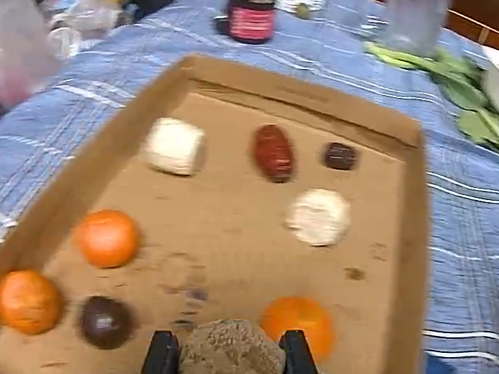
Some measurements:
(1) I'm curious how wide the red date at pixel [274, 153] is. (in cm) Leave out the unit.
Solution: 2.9
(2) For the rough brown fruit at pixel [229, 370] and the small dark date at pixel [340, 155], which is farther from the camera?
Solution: small dark date
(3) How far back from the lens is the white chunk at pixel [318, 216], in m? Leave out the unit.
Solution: 0.247
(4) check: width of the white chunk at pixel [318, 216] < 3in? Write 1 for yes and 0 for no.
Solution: 1
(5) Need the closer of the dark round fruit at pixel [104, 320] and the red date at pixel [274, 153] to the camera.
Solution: dark round fruit
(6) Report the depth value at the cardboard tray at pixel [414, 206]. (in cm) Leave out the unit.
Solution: 27.3
